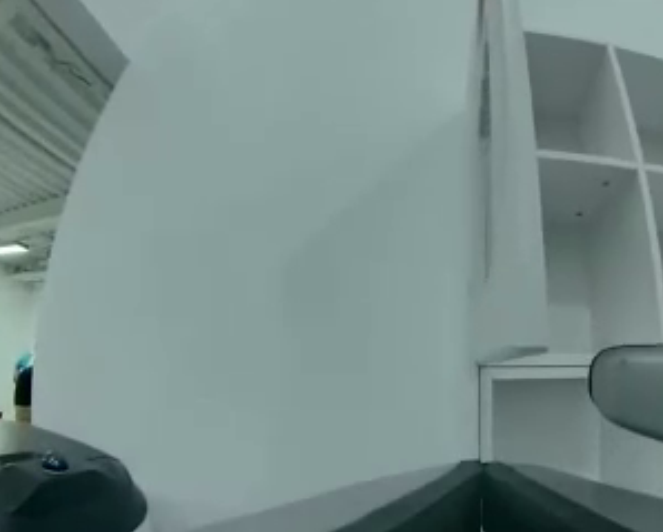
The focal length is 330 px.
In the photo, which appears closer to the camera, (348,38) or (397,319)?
(397,319)

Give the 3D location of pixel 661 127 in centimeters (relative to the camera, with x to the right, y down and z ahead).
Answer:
(80.9, -40.8, 56.5)

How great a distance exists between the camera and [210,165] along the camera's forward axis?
37.73 inches

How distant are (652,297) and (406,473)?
0.553 metres

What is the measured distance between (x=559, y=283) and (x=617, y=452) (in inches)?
14.10

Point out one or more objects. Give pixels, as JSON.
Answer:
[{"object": "door", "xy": [495, 114]}]

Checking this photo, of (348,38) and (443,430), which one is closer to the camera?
(443,430)

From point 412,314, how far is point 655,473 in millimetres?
523

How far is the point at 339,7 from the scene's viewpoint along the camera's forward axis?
3.406 ft

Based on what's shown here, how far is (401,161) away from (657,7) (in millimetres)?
1265

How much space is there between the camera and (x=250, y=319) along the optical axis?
0.783m

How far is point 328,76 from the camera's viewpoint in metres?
0.931

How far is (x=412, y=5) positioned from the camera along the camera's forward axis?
949 millimetres

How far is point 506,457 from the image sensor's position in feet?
1.646

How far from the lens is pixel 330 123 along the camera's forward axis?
2.861 ft

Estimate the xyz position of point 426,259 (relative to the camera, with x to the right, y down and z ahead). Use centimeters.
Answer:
(19.2, -1.6, 68.8)

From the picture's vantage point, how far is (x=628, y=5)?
0.748m

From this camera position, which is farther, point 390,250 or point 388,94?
point 388,94
